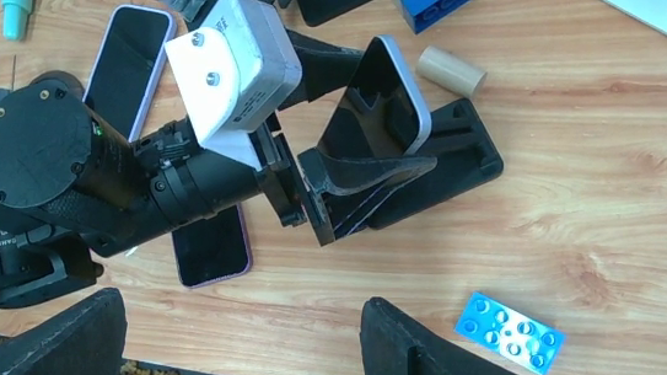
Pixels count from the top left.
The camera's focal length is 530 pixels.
Operator: From the camera's perspective, if the gripper moves sideways to knock the wooden cylinder at (445, 69) aside, is the gripper side closest to the wooden cylinder at (445, 69) its right or left?
Robot: Right.
Operator: Sliding the camera sideways to centre the wooden cylinder at (445, 69), which way should it move, right or left?
Robot: Right.
